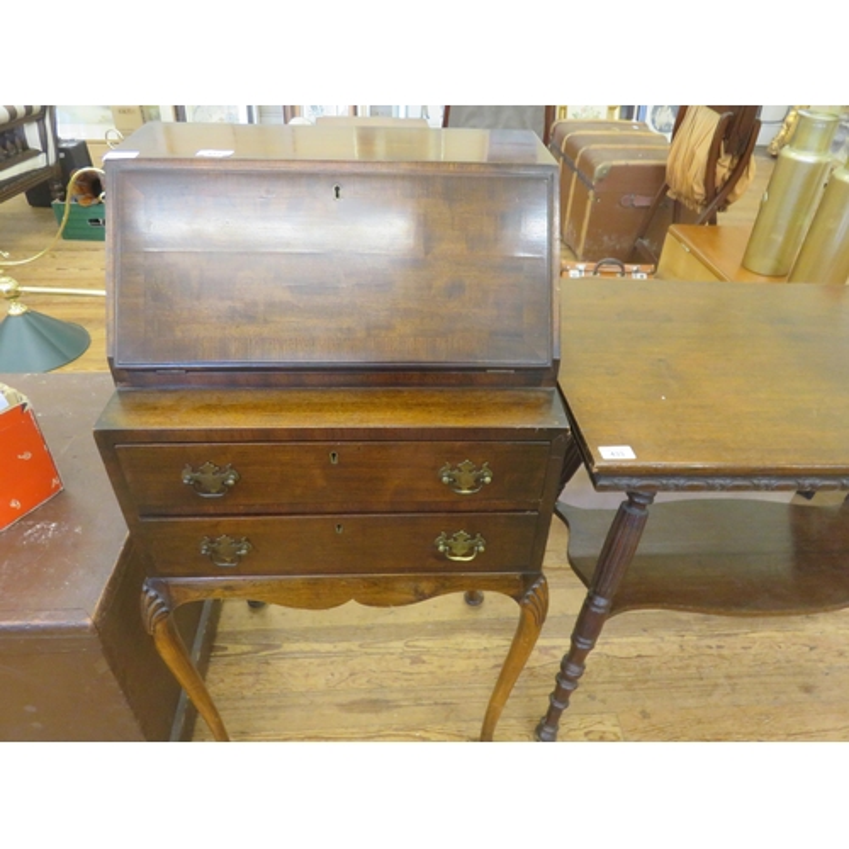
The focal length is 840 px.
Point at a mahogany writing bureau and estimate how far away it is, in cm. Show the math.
Pixel: (335, 369)
Opposite edges: (304, 129), (483, 736)
Size in pixels = √((483 - 304)² + (736 - 129)²) = 633 px
Real size ≈ 101.5 cm
Distance = focal length × real size / size in pixels = 840 × 101.5 / 633 = 134.7 cm
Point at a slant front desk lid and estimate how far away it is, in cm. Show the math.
Pixel: (330, 257)
Opposite edges: (109, 253), (557, 260)
Size in pixels = √((557 - 109)² + (260 - 253)²) = 448 px
Real size ≈ 71.9 cm
Distance = focal length × real size / size in pixels = 840 × 71.9 / 448 = 134.8 cm
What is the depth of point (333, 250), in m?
1.353
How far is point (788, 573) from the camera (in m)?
1.892
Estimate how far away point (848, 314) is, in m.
1.806
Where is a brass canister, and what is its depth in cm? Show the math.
Pixel: (792, 196)
Opposite edges: (763, 274), (824, 112)
Size in pixels = √((824 - 763)² + (274 - 112)²) = 173 px
Real size ≈ 44.9 cm
Distance = focal length × real size / size in pixels = 840 × 44.9 / 173 = 218.0 cm
